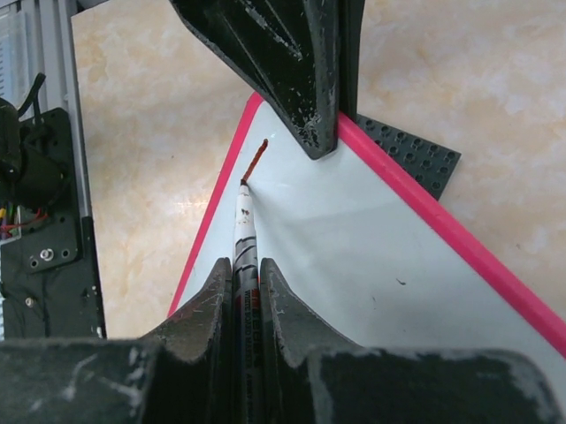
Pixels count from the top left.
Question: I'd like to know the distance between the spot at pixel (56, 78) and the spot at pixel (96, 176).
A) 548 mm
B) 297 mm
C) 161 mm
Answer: C

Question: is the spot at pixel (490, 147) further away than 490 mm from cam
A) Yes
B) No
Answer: B

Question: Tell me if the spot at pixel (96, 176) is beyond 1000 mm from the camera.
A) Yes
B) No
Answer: B

